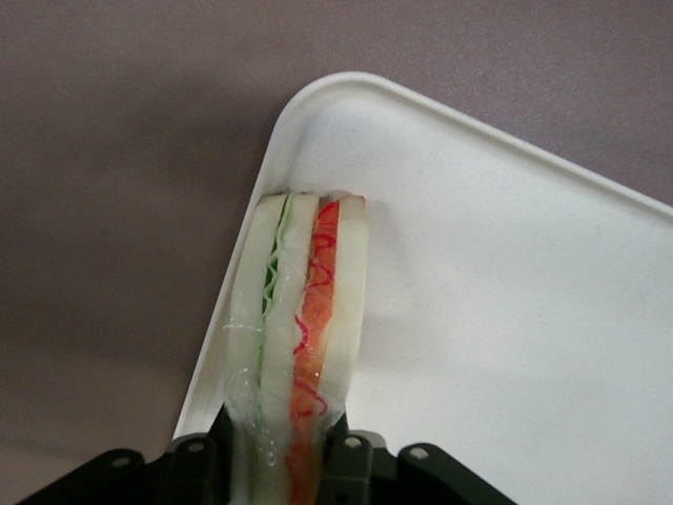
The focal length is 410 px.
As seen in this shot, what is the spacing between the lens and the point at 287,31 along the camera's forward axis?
0.541 ft

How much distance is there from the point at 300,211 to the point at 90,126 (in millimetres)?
104

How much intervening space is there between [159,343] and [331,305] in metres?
0.12

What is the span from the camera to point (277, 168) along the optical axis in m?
0.18

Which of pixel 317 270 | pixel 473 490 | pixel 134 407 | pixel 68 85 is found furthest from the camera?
pixel 134 407

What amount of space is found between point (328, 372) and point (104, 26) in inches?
6.55

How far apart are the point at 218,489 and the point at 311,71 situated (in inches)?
6.10

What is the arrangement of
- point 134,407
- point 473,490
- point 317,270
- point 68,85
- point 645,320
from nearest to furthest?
1. point 473,490
2. point 317,270
3. point 68,85
4. point 645,320
5. point 134,407

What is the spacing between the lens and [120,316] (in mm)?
212

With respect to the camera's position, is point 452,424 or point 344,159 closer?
point 344,159

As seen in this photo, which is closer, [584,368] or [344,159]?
[344,159]

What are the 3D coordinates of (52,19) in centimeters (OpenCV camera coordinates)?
(-11.8, -9.8, 16.7)

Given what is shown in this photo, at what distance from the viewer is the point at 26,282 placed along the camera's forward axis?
208 mm

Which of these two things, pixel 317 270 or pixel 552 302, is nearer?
pixel 317 270

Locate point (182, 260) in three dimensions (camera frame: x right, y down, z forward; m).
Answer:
(-0.077, 0.001, 0.200)

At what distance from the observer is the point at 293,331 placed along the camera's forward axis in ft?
0.47

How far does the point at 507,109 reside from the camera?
17.1cm

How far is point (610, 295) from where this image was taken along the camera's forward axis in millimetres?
195

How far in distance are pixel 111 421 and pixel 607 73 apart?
11.93 inches

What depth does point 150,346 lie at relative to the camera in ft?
0.71

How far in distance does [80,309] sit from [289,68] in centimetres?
16.2

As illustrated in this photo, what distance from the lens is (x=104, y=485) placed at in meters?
0.10

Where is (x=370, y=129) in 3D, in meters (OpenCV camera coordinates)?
(0.013, -0.055, 0.174)
